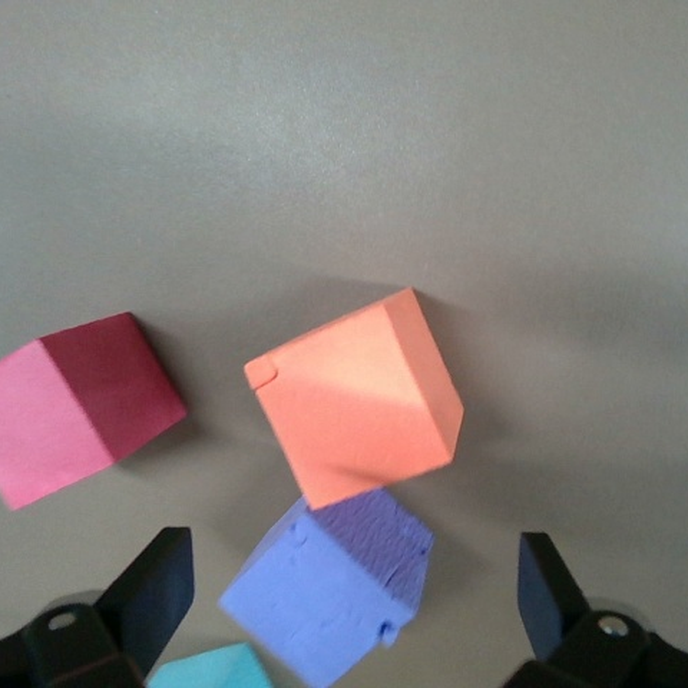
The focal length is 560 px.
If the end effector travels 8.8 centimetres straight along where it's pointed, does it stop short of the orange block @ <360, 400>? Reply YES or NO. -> NO
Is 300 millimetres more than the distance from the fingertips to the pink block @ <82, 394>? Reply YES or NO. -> YES
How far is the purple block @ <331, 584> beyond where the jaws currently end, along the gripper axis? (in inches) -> 2.1 inches forward.
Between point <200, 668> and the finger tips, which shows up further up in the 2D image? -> In the 2D image, the finger tips appear further up.
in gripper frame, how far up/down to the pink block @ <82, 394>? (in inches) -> You'd move 1.5 inches up.
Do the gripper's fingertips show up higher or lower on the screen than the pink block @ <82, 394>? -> In the camera image, the gripper's fingertips appear lower than the pink block @ <82, 394>.
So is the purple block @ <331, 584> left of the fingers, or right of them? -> That's left.
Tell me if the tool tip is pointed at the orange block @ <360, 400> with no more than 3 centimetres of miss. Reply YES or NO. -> NO
